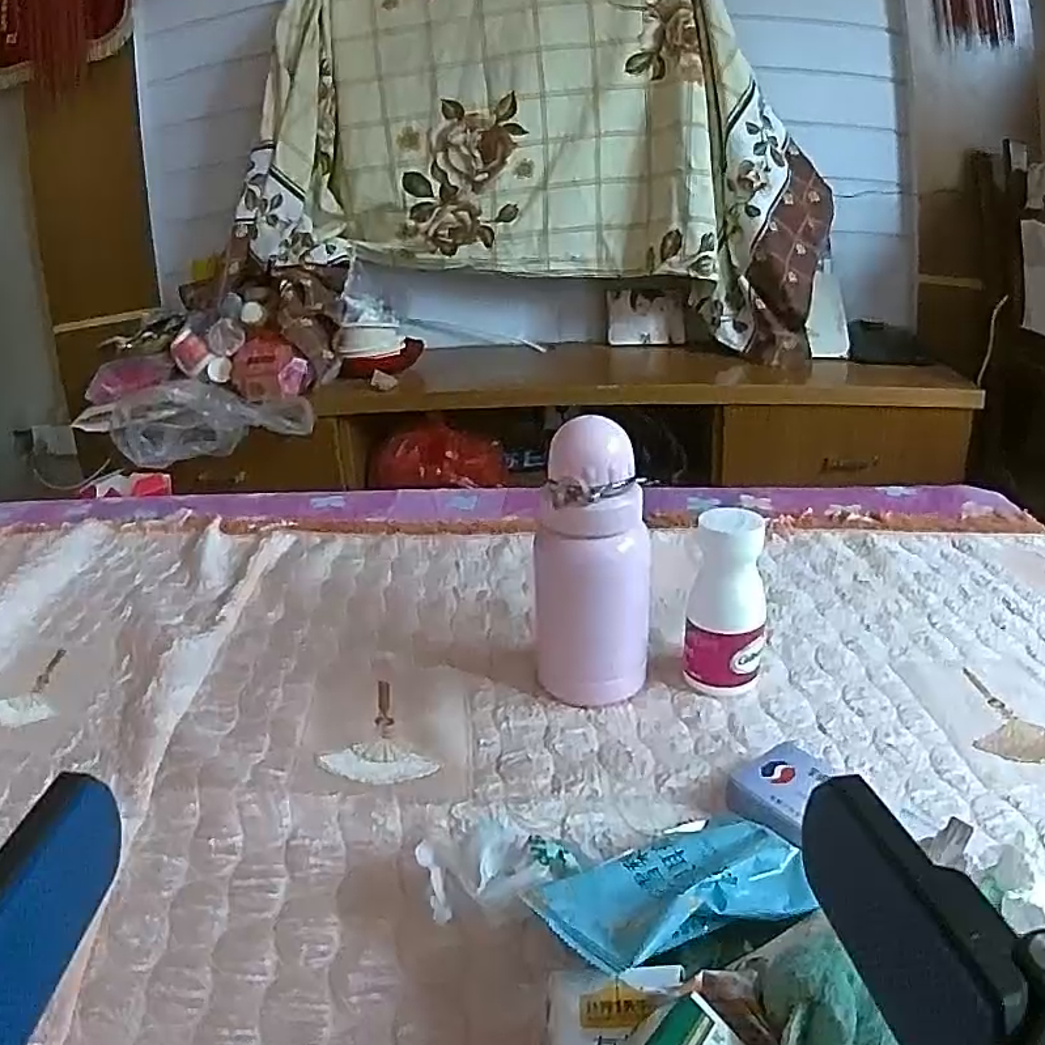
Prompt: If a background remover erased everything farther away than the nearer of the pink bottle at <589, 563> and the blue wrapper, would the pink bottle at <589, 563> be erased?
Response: yes

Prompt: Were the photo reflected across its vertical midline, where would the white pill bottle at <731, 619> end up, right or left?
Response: left

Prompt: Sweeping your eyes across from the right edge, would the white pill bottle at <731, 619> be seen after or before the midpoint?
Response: before

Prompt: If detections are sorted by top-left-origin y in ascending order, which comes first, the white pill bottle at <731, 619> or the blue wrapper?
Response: the white pill bottle

